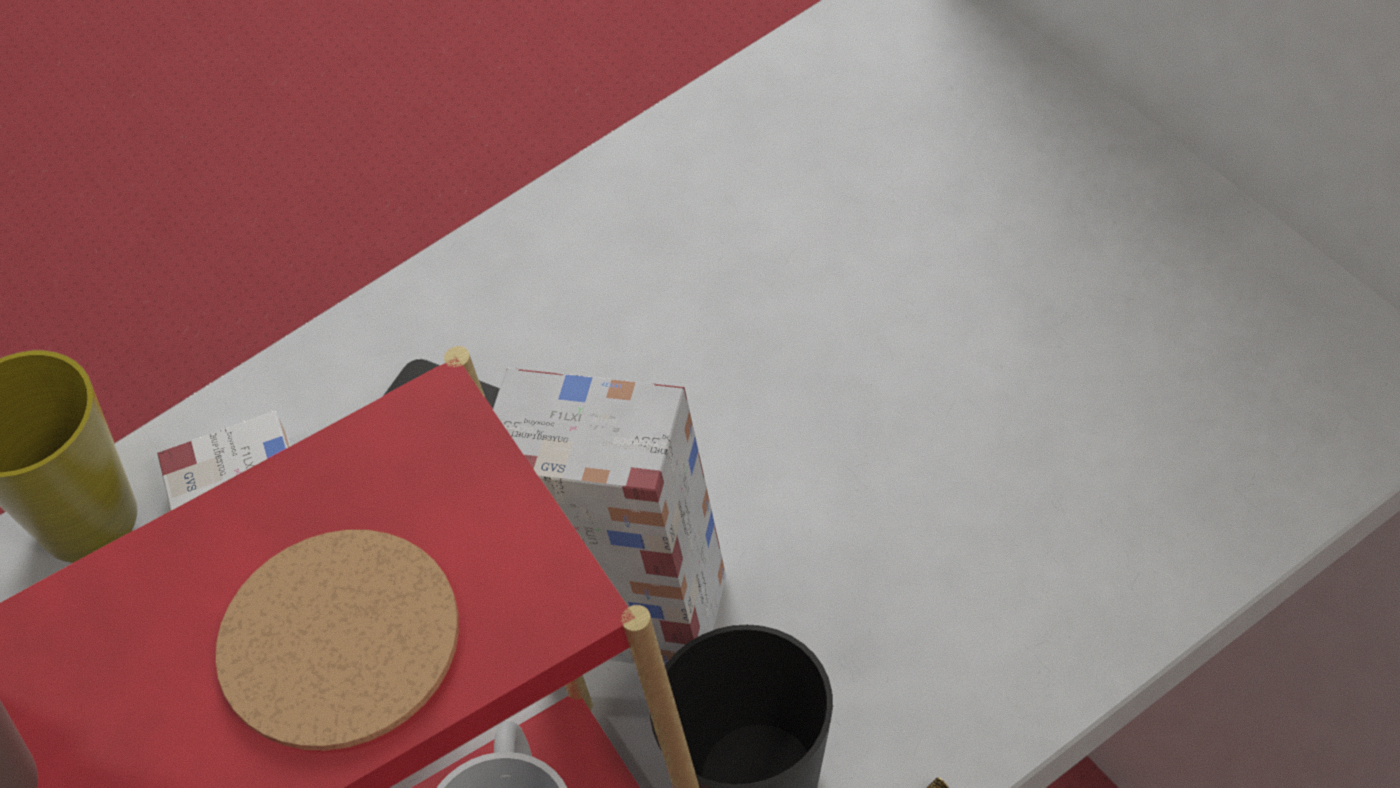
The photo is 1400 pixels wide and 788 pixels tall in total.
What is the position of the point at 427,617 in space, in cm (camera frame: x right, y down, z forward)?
(-10.5, 8.6, 82.1)

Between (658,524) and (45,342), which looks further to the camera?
(45,342)

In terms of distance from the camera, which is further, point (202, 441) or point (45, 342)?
point (45, 342)

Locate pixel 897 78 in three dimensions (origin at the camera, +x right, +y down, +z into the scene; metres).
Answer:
(0.130, -0.208, 1.400)

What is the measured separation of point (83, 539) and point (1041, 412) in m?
0.561

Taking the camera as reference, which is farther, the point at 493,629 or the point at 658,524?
the point at 658,524

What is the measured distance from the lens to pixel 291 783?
31.12 inches

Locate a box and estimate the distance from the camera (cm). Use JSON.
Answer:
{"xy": [626, 489], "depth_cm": 101.6}

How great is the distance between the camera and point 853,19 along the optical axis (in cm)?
143.7

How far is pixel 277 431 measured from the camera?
1.254m

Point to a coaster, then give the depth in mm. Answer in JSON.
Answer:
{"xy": [337, 640], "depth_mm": 820}

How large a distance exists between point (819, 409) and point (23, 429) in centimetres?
46.6

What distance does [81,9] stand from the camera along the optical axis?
9.762 ft

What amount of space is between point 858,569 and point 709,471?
0.111 m

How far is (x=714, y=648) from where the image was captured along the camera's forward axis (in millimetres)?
1083

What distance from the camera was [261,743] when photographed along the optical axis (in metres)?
0.802

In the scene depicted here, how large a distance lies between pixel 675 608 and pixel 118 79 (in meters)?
2.015

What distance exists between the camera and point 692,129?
4.581 feet

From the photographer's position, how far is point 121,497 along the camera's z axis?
1.238 metres
